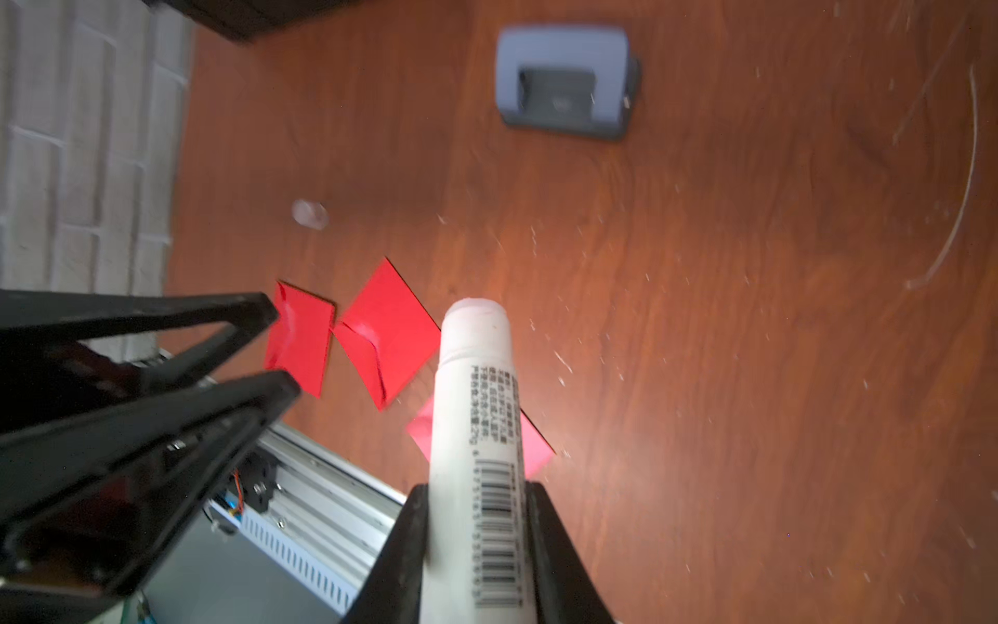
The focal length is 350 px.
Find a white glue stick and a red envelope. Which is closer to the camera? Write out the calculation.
White glue stick: pixel (476, 566), depth ≈ 7.1 cm
Red envelope: pixel (386, 332), depth ≈ 36.4 cm
Compare the depths: 7.1 < 36.4
Closer: white glue stick
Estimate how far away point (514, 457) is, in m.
0.087
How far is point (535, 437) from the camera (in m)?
0.298
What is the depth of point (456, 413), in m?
0.091
